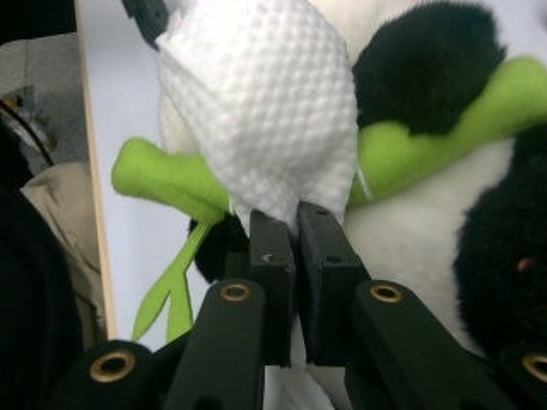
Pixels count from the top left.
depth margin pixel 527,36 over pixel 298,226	16.5 cm
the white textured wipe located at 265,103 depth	9.1 cm
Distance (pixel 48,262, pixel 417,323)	32.8 cm
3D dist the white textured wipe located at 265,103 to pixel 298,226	3.7 cm
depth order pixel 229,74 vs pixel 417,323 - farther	Pixel 229,74
